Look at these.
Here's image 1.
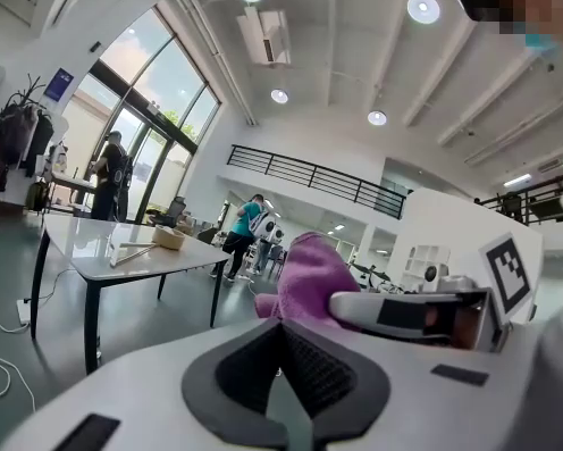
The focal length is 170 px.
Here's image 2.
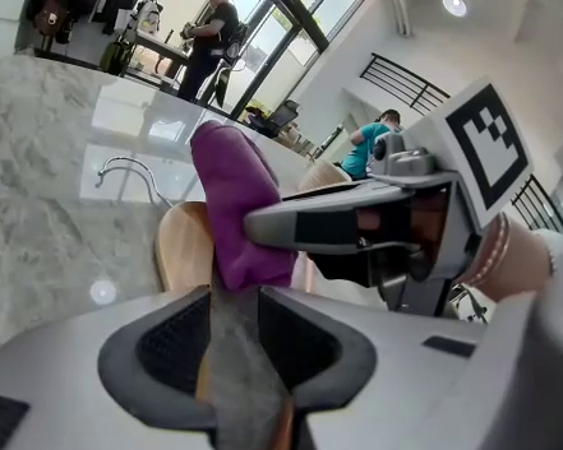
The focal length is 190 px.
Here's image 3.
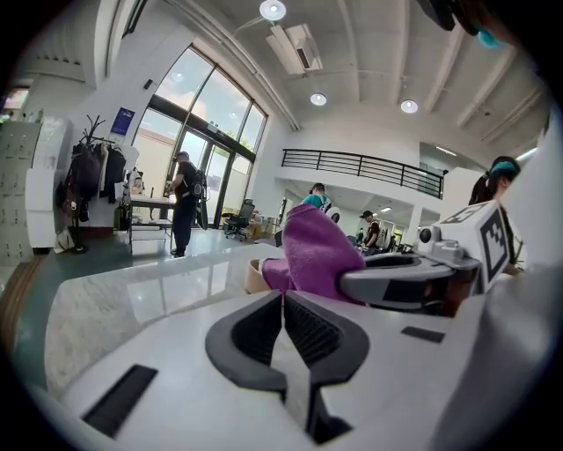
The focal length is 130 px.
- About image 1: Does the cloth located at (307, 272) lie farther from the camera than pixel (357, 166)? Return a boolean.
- False
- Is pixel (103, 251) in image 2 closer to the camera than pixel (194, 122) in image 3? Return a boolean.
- True
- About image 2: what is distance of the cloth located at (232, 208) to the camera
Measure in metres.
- Around 0.14 m
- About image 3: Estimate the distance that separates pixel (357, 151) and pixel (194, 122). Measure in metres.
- Around 5.22 m
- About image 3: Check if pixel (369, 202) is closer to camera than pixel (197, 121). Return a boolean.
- False
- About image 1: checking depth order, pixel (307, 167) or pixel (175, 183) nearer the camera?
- Pixel (175, 183)
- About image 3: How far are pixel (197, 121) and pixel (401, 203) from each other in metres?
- Around 6.72 m
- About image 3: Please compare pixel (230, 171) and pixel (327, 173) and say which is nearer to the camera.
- Pixel (230, 171)
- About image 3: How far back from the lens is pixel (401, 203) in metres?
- Around 3.74 m
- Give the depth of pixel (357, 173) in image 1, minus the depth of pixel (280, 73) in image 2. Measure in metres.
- 1.98 m
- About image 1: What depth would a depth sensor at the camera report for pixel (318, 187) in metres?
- Around 5.51 m
